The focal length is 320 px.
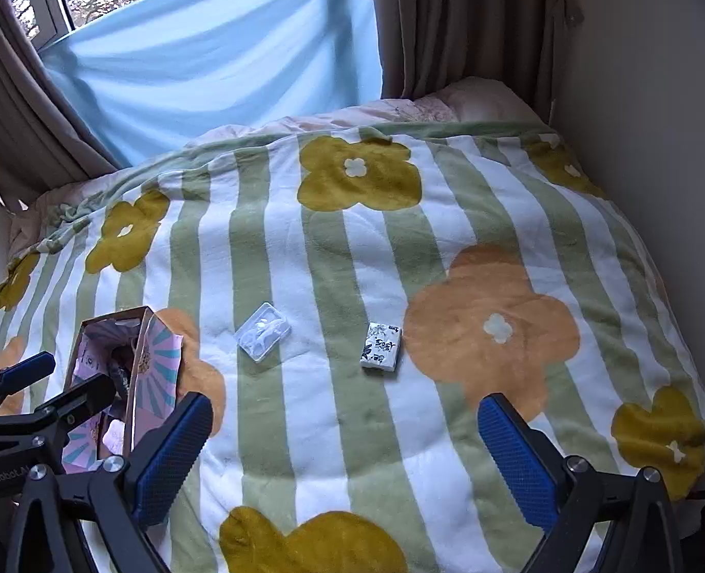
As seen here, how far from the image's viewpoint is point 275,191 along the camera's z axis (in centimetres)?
61.1

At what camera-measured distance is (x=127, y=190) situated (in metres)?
0.684

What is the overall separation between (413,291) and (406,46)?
2.238 feet

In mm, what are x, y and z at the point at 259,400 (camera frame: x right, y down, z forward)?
(-133, 161, 413)

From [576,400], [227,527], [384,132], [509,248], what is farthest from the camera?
[384,132]

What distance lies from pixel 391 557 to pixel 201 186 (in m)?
0.774

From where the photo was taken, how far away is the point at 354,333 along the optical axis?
46.1cm

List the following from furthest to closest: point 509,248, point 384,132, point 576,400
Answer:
point 384,132
point 509,248
point 576,400

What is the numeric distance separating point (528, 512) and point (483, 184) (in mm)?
558

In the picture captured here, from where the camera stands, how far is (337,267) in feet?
1.674

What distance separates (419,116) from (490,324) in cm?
58.2

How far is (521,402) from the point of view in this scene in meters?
0.361

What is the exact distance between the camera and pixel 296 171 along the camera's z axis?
2.070 feet

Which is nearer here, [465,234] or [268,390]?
[268,390]

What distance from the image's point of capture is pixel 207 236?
54.9 centimetres

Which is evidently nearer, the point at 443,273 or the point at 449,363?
the point at 449,363

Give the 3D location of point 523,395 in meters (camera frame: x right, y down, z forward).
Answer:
(0.238, 0.146, 0.368)

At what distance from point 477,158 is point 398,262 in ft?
0.976

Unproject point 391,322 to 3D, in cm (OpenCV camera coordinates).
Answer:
(5.8, 5.4, 46.5)

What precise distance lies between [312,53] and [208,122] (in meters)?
0.436

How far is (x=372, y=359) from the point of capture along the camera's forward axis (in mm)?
420

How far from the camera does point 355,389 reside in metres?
0.415

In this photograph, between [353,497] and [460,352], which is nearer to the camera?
[353,497]
